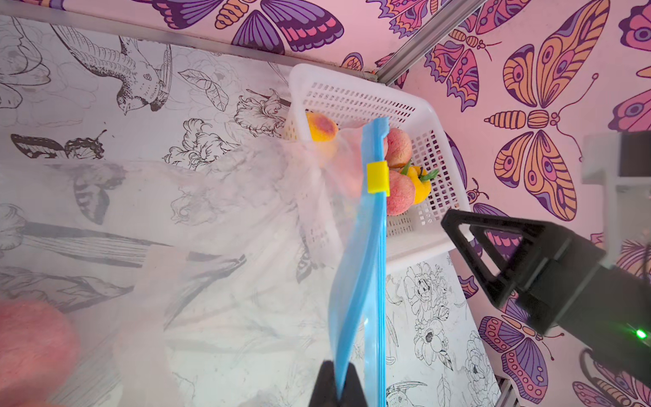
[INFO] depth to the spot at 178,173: 337 millimetres.
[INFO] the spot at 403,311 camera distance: 484 millimetres.
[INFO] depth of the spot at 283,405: 321 millimetres.
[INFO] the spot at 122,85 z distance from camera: 333 millimetres.
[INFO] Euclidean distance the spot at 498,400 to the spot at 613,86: 589 millimetres.
